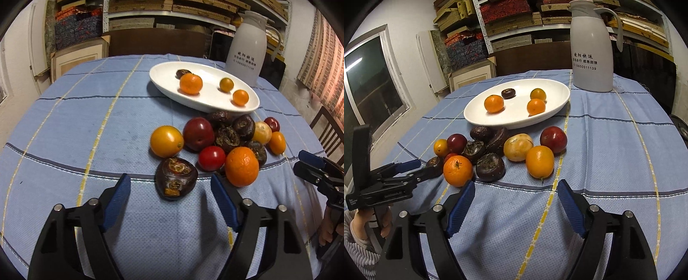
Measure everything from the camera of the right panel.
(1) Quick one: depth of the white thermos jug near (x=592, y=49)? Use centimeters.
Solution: About 23.7 cm from the camera.
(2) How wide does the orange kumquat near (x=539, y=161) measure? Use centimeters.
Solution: I'd estimate 3.5 cm.
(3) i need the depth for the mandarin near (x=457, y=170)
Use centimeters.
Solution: Maybe 16.1 cm.
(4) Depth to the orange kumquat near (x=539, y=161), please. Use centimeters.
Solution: Looks like 15.0 cm.
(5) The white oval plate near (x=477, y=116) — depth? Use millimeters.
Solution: Close to 306 mm.
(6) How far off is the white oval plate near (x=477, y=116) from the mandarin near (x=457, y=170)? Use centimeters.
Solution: Straight line: 18.0 cm.
